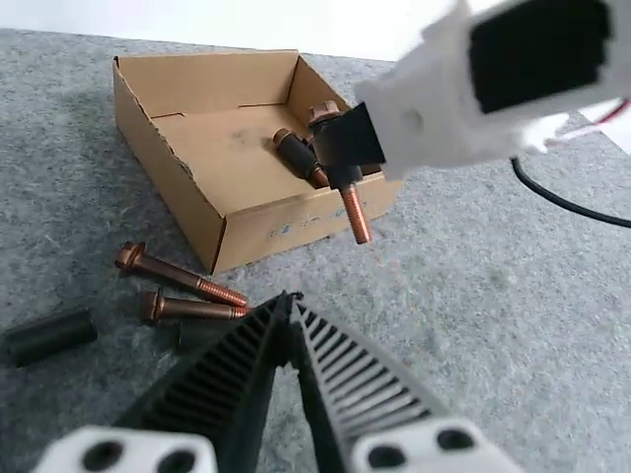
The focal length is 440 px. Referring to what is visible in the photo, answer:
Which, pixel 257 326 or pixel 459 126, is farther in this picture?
pixel 459 126

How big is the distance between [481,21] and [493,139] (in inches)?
1.33

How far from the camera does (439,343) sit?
0.28 metres

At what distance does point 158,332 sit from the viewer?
0.759 ft

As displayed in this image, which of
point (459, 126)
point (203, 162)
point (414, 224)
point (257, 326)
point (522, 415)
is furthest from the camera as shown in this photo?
point (414, 224)

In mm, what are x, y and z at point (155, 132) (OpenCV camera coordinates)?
(-95, -62, 266)

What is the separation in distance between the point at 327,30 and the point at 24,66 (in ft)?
0.96

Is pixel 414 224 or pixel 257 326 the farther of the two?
pixel 414 224

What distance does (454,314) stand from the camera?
0.987 feet

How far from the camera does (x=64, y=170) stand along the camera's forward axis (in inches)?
11.12

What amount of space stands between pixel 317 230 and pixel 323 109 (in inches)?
3.93

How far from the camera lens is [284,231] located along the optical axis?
0.899ft

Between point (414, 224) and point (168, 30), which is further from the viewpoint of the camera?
point (168, 30)

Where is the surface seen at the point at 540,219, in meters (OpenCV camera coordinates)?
(0.209, -0.015, 0.413)

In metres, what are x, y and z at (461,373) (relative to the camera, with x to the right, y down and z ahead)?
(0.089, 0.084, 0.270)

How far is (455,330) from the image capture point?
291mm

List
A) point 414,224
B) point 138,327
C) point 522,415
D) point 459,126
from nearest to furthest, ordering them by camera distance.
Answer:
point 459,126, point 138,327, point 522,415, point 414,224

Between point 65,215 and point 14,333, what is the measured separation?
8.6cm

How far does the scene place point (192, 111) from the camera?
357 mm

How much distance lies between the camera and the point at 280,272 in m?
0.28

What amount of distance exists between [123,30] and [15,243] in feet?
0.82

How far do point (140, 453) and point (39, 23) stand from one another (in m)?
0.42

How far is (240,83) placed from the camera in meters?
0.36
